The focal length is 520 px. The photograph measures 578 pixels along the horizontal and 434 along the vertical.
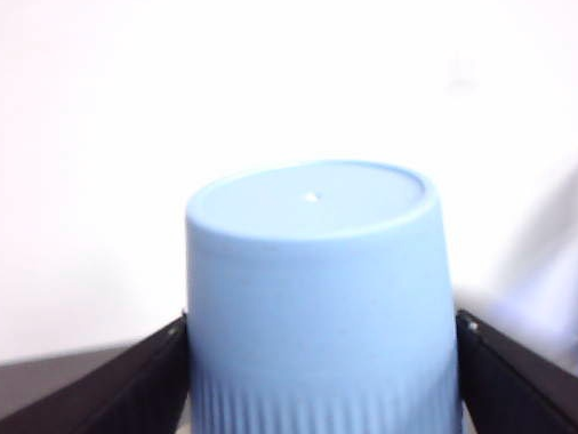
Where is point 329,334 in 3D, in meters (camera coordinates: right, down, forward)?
(0.008, 0.022, 0.096)

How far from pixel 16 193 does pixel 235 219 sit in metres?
0.593

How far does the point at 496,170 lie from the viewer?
105.6 centimetres

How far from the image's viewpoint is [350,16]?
75.2 cm

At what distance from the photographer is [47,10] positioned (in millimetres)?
557

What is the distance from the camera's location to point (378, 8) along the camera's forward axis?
2.540 ft

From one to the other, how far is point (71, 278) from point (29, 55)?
0.904ft

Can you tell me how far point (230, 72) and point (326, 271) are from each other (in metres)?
0.628

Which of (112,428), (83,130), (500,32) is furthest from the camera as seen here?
(500,32)

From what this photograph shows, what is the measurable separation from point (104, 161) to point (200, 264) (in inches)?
23.01

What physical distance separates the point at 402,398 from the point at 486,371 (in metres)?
0.020

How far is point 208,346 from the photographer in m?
0.107

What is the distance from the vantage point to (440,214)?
0.107m

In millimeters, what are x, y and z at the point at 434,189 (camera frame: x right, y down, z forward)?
(31, -6, 108)

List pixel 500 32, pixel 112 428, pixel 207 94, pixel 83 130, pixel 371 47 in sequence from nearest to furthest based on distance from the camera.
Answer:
pixel 112 428
pixel 83 130
pixel 207 94
pixel 371 47
pixel 500 32

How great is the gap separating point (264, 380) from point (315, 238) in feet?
0.099

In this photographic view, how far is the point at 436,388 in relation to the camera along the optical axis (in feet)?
0.352

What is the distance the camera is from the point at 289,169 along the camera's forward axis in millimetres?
125

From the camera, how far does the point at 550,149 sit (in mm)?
1118

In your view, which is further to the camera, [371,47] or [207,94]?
[371,47]

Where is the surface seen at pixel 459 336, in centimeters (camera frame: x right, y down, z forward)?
(4.0, 2.8, 12.0)

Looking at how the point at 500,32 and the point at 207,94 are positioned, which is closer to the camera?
the point at 207,94
